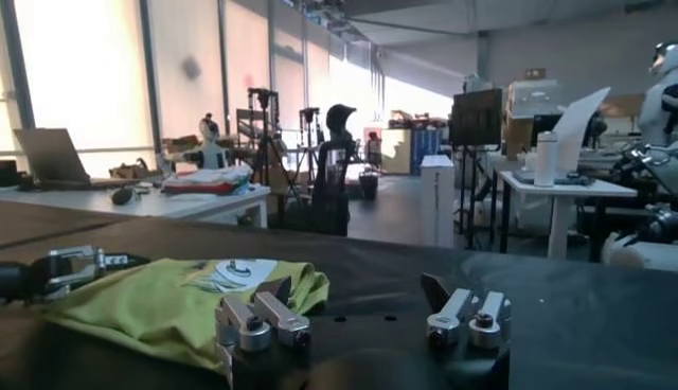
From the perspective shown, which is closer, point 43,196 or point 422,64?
point 43,196

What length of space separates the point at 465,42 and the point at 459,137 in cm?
558.1

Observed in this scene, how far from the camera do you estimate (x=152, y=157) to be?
3.991 m

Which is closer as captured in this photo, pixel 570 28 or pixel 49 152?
pixel 49 152

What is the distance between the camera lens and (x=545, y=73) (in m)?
6.524

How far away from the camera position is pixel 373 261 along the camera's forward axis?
590mm

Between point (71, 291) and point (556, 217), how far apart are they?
1473mm

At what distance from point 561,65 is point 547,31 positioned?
687 millimetres

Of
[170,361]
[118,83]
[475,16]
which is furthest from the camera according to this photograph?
[475,16]

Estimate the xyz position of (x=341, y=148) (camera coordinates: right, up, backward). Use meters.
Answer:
(0.006, 0.309, -2.091)

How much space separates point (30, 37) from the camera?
2.881 meters

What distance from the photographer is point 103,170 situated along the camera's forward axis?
3.512m

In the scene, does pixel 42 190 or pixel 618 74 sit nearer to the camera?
pixel 42 190

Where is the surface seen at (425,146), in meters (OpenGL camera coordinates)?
(1.760, 1.117, -7.256)

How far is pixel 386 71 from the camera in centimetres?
713.7

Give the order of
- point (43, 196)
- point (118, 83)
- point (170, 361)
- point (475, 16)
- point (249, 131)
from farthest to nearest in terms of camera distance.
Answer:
1. point (475, 16)
2. point (249, 131)
3. point (118, 83)
4. point (43, 196)
5. point (170, 361)

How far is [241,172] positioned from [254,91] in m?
1.774

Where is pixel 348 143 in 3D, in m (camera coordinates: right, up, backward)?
(0.044, 0.346, -2.125)

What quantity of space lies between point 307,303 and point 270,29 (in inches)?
244.92

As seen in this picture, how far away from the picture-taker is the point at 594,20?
20.405 ft

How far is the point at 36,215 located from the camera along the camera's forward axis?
0.978 metres

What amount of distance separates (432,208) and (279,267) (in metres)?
0.896

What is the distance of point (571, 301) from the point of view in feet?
1.451
